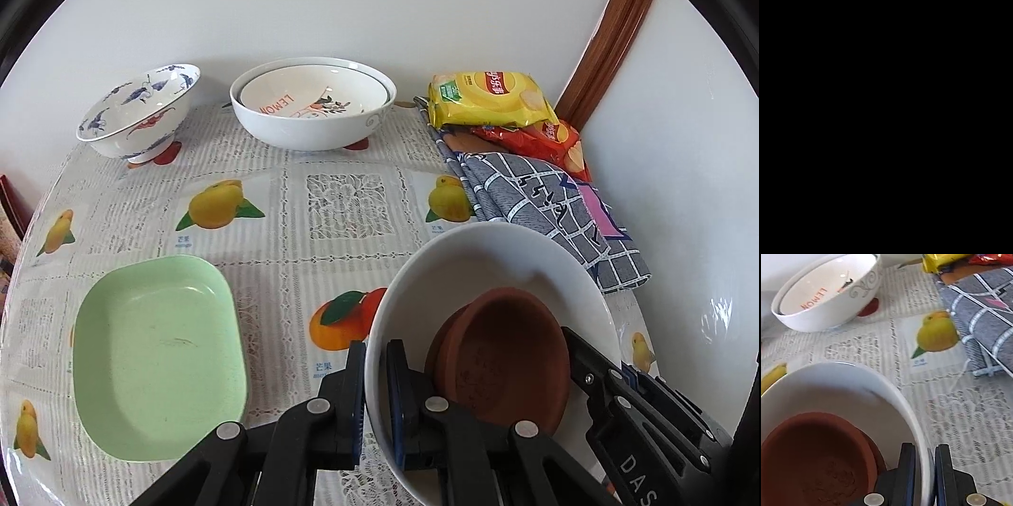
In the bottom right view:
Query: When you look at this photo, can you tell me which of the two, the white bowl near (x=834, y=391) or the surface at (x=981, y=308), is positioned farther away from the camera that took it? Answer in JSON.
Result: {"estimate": "surface at (x=981, y=308)"}
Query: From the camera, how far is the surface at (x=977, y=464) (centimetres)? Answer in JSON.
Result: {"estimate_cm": 19.8}
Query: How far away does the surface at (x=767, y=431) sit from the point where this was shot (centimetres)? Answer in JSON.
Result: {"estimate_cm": 14.5}
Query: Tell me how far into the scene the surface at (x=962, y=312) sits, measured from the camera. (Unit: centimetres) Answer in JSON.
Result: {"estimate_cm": 24.7}
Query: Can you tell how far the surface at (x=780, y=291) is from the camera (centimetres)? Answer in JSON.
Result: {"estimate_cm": 41.1}
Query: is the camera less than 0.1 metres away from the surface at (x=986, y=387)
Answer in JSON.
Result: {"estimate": false}
